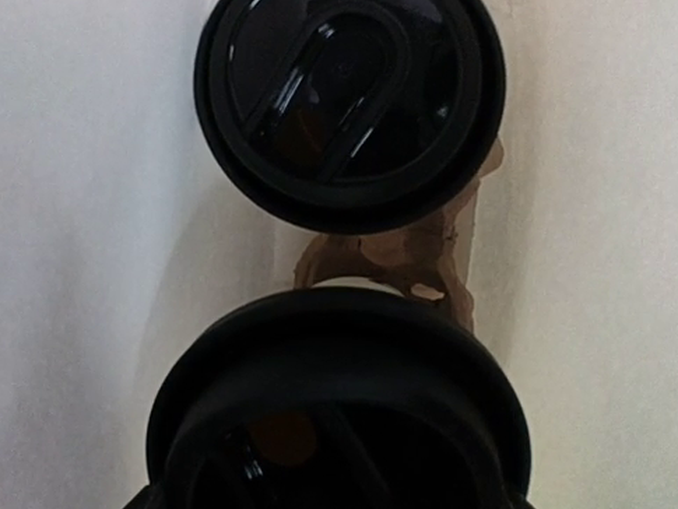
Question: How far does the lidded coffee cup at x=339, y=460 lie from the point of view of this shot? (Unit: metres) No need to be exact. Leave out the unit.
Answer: 0.09

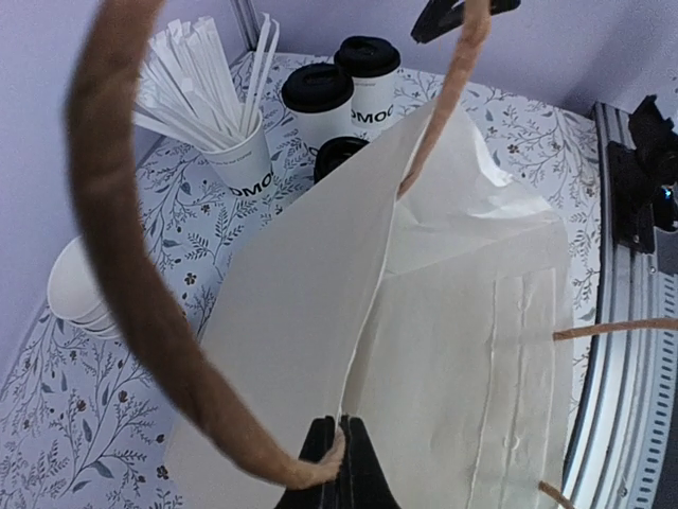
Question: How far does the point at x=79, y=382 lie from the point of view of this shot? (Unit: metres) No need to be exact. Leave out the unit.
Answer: 0.37

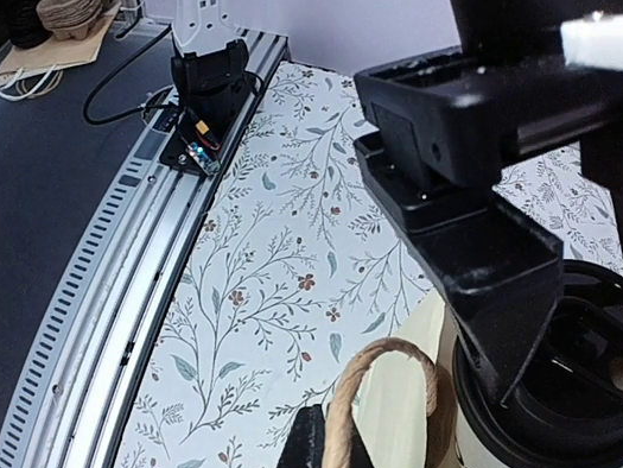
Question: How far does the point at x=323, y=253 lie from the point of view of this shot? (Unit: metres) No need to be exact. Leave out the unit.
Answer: 0.46

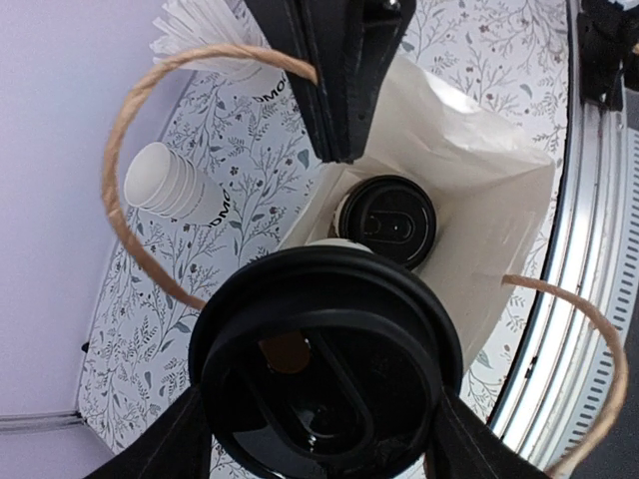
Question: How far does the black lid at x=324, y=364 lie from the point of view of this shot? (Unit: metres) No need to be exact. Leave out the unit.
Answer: 0.09

